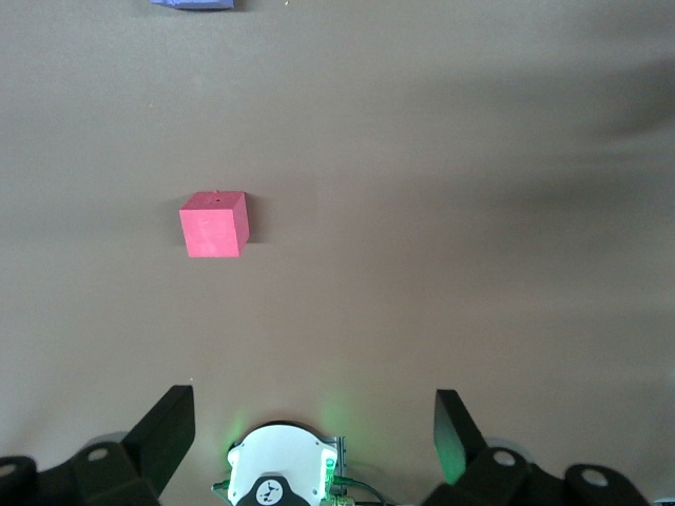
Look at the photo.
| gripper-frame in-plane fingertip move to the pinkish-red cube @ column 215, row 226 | left: 13 cm, up: 7 cm |
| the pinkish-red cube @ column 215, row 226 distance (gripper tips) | 33 cm |
